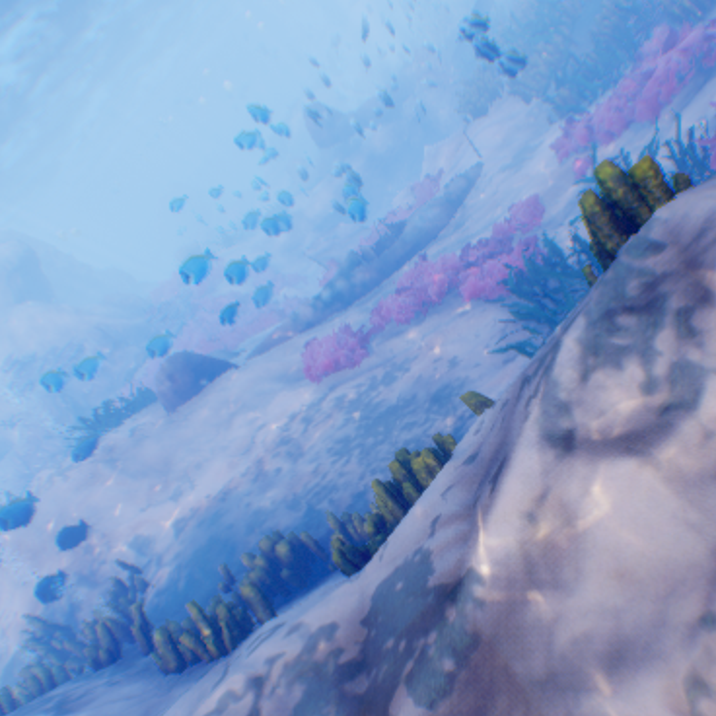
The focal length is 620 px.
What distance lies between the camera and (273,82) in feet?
229

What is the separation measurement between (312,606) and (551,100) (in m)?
15.8

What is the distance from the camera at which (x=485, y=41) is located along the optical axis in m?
11.9

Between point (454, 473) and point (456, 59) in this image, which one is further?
point (456, 59)

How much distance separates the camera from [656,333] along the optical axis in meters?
2.37

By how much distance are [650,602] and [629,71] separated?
15564 millimetres

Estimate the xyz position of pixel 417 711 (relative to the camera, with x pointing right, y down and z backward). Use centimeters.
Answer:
(23, 141, -229)

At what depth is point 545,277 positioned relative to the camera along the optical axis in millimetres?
9936

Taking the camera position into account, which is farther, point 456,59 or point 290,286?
point 456,59

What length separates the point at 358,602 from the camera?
11.0 ft

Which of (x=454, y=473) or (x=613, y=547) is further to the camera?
(x=454, y=473)

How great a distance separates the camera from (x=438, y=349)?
36.9ft

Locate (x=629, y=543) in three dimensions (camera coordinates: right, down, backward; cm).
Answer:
(100, 68, -211)

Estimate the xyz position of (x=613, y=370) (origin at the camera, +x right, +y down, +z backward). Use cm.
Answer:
(102, 5, -239)

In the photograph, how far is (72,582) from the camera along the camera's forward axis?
11.9m

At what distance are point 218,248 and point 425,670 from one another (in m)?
35.1

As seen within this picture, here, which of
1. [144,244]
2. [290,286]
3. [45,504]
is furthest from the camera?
[144,244]

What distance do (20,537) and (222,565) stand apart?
7112mm

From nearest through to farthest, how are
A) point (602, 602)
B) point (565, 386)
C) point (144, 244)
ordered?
point (602, 602) → point (565, 386) → point (144, 244)

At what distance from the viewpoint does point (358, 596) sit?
11.2 feet

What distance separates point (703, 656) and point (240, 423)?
11.5 metres

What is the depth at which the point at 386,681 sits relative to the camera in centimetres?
261

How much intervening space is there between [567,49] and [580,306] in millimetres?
17383
